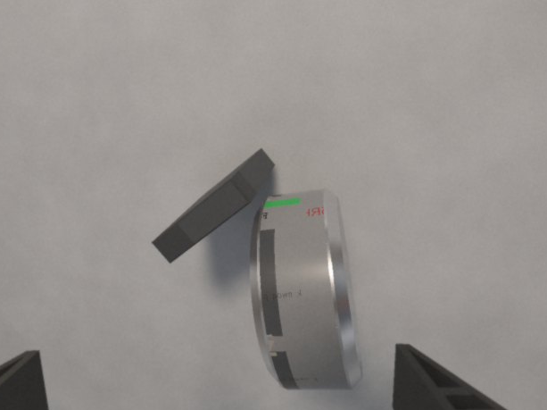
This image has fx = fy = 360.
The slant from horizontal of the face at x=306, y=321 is 12°.
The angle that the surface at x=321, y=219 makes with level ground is 62°.
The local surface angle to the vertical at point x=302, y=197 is 2°.
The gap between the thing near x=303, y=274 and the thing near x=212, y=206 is 0.006 m.
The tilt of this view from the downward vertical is 21°.
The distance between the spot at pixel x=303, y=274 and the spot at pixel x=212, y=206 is 0.043 m.
